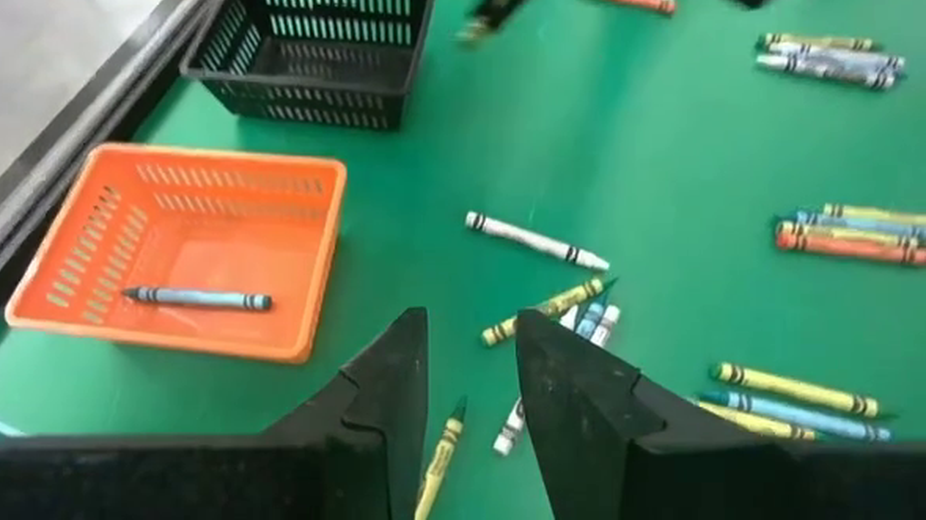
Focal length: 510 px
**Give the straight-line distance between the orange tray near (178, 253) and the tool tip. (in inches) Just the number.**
10.8

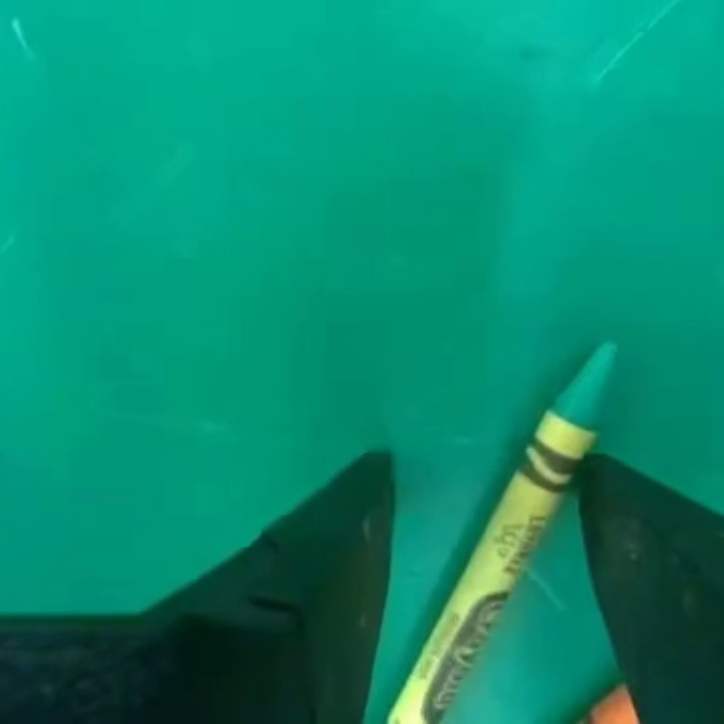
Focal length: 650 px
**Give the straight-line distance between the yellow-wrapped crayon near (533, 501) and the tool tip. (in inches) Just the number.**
0.3

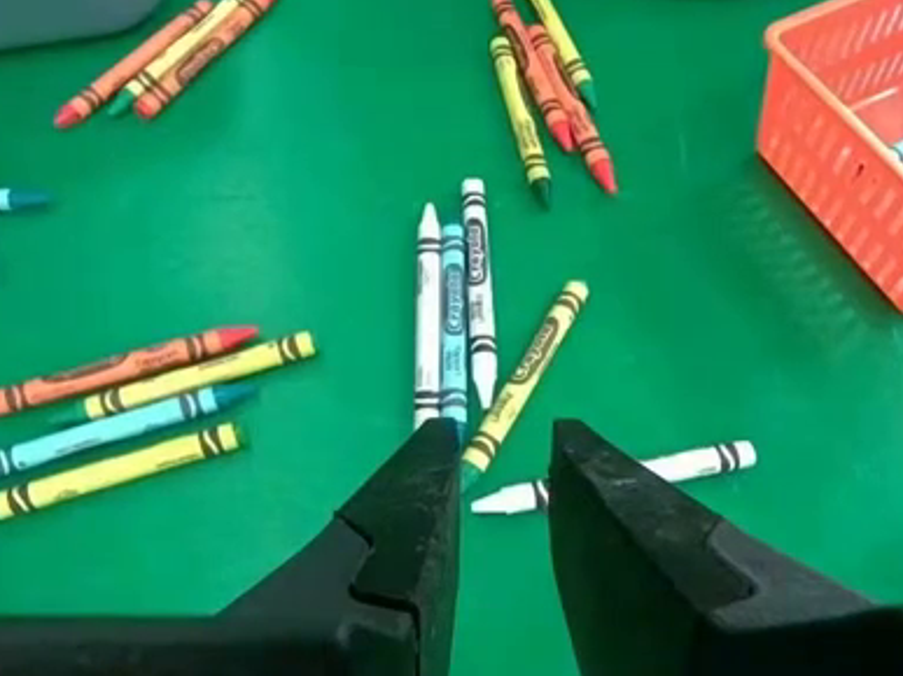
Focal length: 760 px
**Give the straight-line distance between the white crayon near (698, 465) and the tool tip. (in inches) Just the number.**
6.0

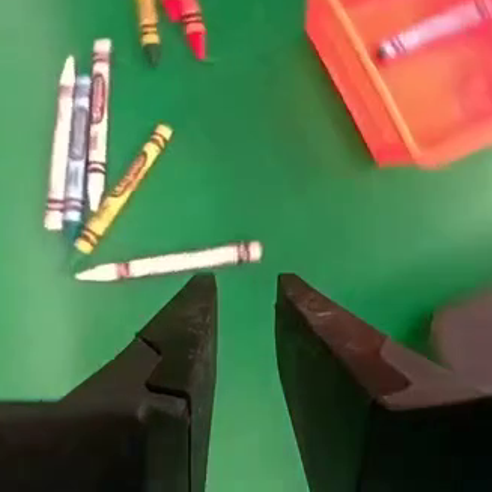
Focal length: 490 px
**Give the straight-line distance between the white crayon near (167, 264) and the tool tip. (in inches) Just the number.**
5.7

